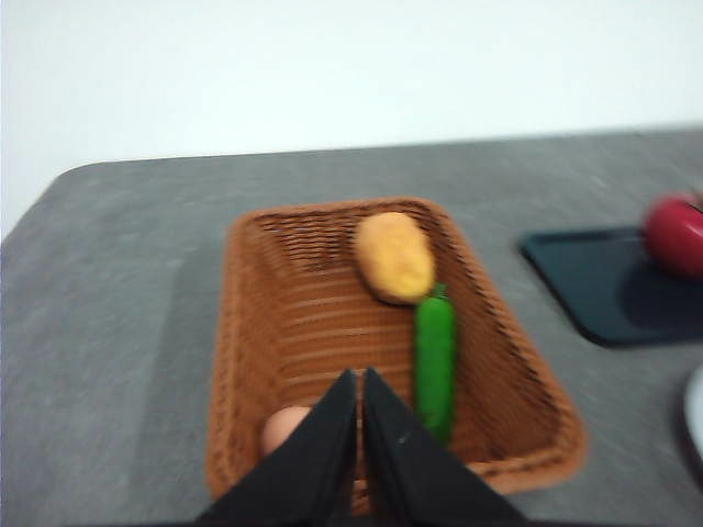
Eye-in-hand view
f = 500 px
How far off is the green vegetable at (436, 351) from whoever took this picture?
34.0 cm.

How far back from the lens is the orange-yellow fruit at (394, 256)?
39.3 cm.

farther from camera: pixel (347, 261) than pixel (77, 437)?
Yes.

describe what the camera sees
A gripper is over a brown basket holding a yellow-orange item, a long green item and a pinkish-brown item, with a round red item on a dark tray to the right, all on a grey table.

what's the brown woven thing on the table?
a wicker basket

is the wicker basket at (276, 331) closer than 30 cm to the camera
No.

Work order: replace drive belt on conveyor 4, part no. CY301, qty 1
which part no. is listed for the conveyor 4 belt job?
The part number listed is CY301.

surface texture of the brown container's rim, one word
woven

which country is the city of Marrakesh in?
Marrakesh is in Morocco.

